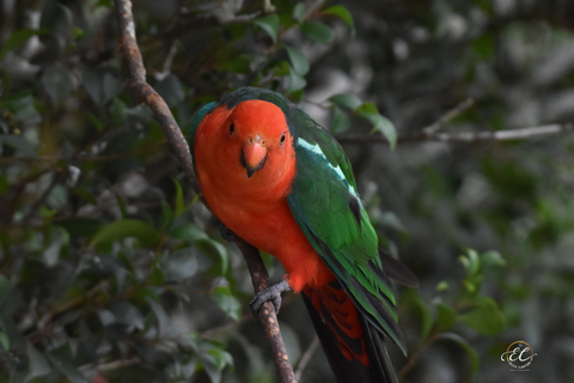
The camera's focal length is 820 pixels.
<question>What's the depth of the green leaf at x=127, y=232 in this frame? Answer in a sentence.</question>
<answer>Looking through the camera, the green leaf at x=127, y=232 is about 540 millimeters away.</answer>
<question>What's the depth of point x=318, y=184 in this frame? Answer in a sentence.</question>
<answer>Looking through the camera, point x=318, y=184 is about 554 millimeters away.</answer>
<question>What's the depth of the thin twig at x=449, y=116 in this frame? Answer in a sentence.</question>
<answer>Looking through the camera, the thin twig at x=449, y=116 is about 666 millimeters away.</answer>
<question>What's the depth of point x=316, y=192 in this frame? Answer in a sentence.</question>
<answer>Looking through the camera, point x=316, y=192 is about 551 millimeters away.</answer>
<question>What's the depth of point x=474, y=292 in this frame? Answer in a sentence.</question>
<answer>Looking through the camera, point x=474, y=292 is about 639 millimeters away.</answer>
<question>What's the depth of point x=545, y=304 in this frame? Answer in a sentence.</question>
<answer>Looking through the camera, point x=545, y=304 is about 868 millimeters away.</answer>
